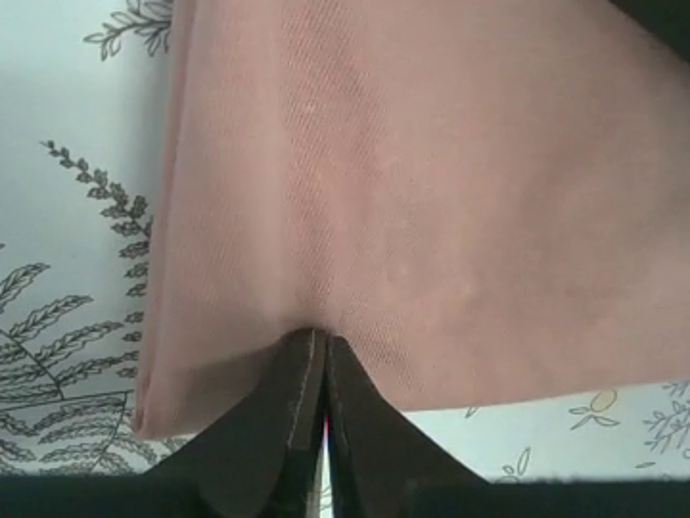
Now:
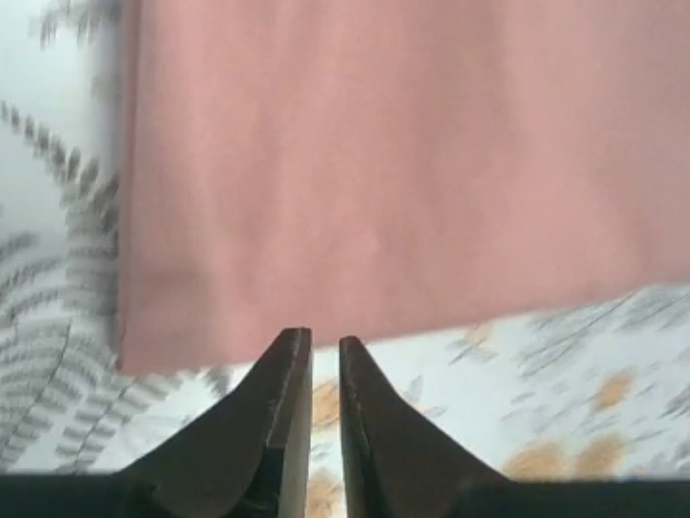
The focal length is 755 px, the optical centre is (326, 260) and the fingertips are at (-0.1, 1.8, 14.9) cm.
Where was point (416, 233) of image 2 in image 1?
[523, 280]
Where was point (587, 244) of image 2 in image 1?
out of view
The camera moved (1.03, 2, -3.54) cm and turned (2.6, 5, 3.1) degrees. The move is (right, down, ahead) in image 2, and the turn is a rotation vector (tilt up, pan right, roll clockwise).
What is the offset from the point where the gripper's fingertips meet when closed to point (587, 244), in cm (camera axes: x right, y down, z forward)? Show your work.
Same point in image 1: out of view, so can't triangulate
Depth by eye ≈ 23.2 cm
Right of the camera = (x - centre x) × depth / focal length = (587 - 326) × 23.2 / 755 = 8.0 cm
Down from the camera = (y - centre y) × depth / focal length = (244 - 260) × 23.2 / 755 = -0.5 cm
Offset = (right, down, depth) - fingertips = (8.0, -0.5, 23.2) - (-0.1, 1.8, 14.9) = (8.1, -2.3, 8.3) cm
Would closing now pinch that exact spot? no
